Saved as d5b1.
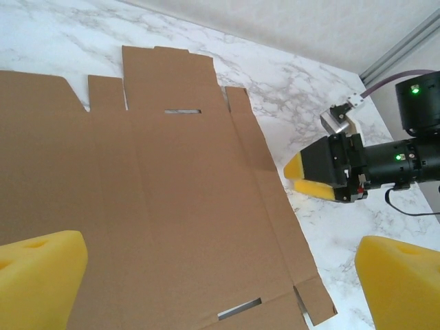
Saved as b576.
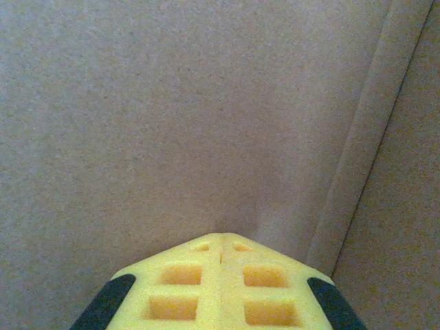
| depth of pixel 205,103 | 75mm |
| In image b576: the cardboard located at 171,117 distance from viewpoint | 70mm |
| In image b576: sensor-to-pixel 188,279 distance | 72mm |
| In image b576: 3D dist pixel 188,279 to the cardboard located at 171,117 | 43mm |
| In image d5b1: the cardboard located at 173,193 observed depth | 340mm |
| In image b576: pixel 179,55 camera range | 66mm |
